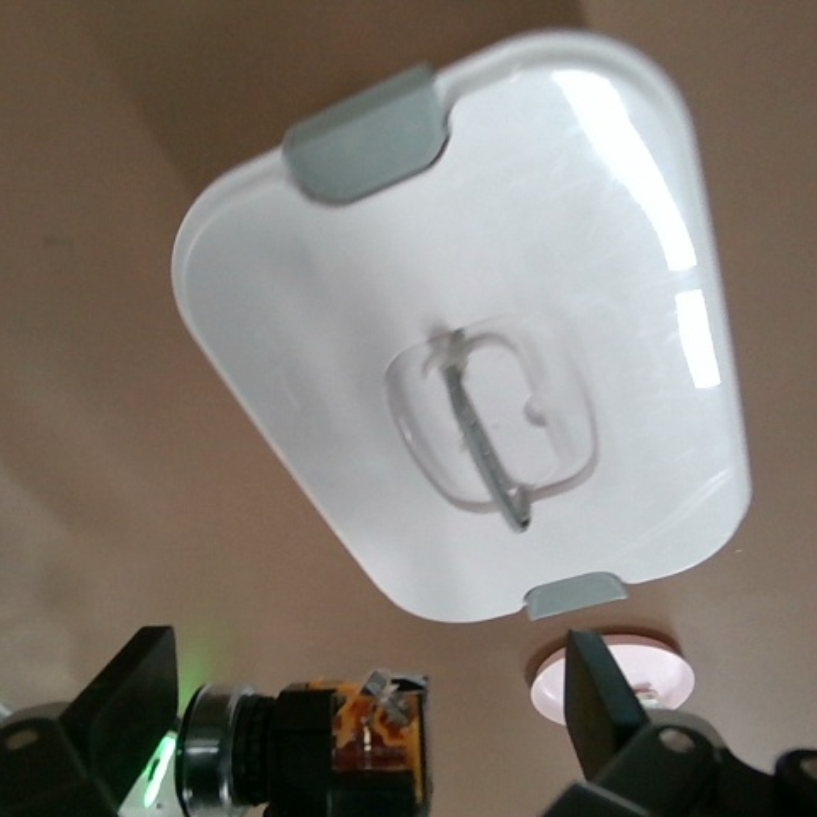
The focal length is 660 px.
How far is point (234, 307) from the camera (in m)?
0.304
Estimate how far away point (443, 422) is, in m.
0.347
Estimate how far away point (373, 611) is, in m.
0.701
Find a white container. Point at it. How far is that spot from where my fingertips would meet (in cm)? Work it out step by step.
Where the fingertips would meet: at (370, 665), depth: about 16.4 cm
White container: at (537, 268), depth: about 29.0 cm
Ahead = object depth - fingertip depth = 29.0 - 16.4 = 12.6 cm
Right of the fingertips: about 6.5 cm
Down from the fingertips: about -12.7 cm
Total distance = sqrt(ahead^2 + right^2 + down^2) = sqrt(12.6^2 + 6.5^2 + (-12.7)^2) = 19.0 cm
